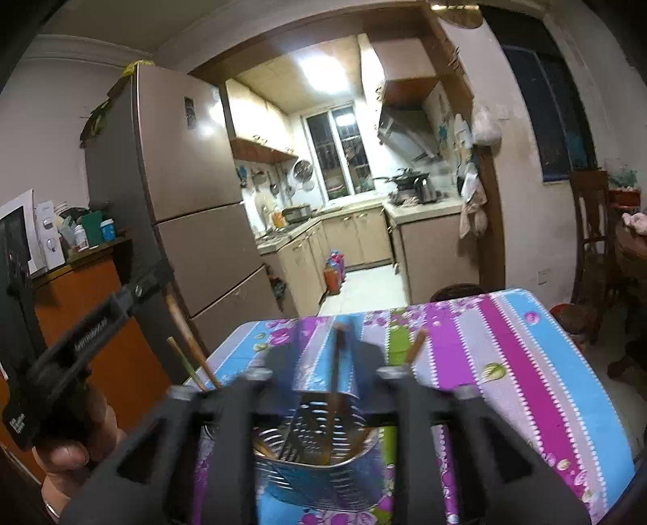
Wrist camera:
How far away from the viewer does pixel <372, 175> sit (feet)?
10.7 feet.
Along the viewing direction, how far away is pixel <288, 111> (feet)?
9.7 feet.
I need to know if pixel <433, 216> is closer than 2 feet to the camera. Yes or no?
No.
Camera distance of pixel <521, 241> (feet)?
3.6 feet.
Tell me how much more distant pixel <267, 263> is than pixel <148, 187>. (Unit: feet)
3.5 feet.
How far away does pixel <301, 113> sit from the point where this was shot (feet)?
10.1 feet.
